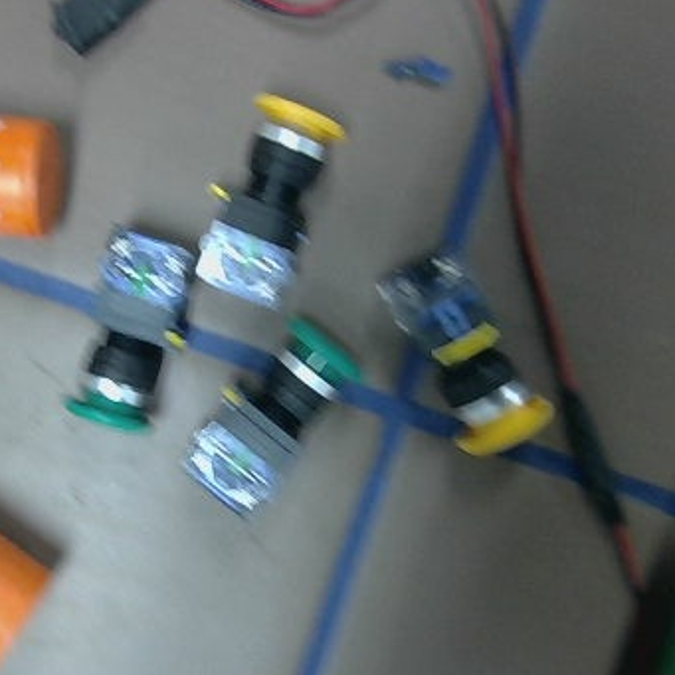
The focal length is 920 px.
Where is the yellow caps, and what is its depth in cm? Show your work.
Location: (299, 115)
Endpoints: (257, 101), (343, 135)
Size in pixels = √((343 − 257)² + (135 − 101)²) = 92 px
Actual size ≈ 3.7 cm
Distance = focal length × actual size ÷ size in pixels = 920 × 3.7 ÷ 92 = 37.0 cm
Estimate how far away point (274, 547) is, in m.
0.392
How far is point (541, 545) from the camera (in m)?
0.385
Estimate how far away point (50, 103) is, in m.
0.379
